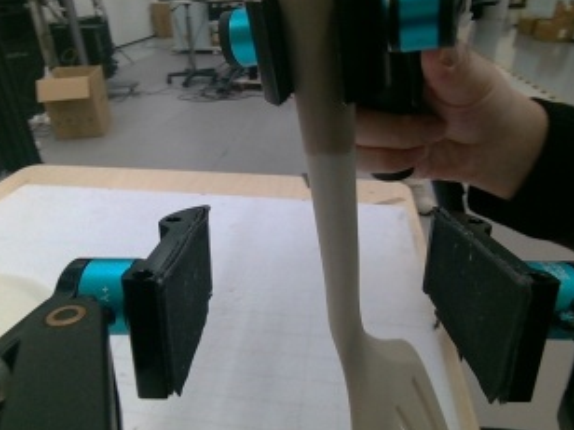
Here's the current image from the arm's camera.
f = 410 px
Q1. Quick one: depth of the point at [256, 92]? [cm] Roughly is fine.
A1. 332 centimetres

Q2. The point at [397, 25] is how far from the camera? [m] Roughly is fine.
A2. 0.09 metres

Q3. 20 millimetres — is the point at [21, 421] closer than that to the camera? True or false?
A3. false

